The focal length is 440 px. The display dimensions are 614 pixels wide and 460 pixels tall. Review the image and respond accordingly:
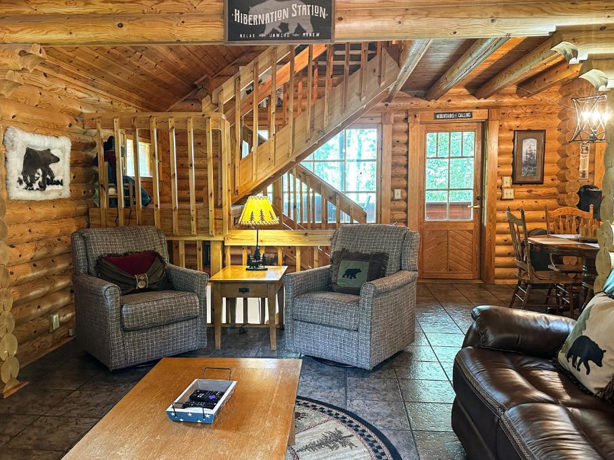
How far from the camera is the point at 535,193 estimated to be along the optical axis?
5883mm

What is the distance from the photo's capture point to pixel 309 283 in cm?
337

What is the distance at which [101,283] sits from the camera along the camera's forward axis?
3009 mm

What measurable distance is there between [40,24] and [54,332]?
236 cm

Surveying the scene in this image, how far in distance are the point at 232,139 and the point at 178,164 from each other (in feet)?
4.29

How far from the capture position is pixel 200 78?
583cm

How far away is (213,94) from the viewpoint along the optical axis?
4.95 metres

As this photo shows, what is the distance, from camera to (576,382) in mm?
1800

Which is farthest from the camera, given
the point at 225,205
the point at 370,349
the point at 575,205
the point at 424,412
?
the point at 575,205

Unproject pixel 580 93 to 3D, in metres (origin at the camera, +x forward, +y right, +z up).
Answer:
(5.36, 3.32, 1.66)

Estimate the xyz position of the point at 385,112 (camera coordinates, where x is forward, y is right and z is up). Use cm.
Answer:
(593, 106, 158)

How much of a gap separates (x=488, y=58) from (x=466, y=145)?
174 cm

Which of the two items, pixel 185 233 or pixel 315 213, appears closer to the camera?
pixel 185 233

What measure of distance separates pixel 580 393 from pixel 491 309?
591 millimetres

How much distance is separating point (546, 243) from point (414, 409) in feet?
7.82

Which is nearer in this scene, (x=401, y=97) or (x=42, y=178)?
(x=42, y=178)

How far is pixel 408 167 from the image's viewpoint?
603 cm

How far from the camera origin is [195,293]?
330cm

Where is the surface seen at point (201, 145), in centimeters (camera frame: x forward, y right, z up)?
(612, -147, 119)

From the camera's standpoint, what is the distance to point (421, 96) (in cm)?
592

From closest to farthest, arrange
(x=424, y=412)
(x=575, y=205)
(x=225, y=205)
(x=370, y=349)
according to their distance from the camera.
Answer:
(x=424, y=412) < (x=370, y=349) < (x=225, y=205) < (x=575, y=205)

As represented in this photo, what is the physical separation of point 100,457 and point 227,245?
8.96 ft

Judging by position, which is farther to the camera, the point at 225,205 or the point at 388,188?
the point at 388,188
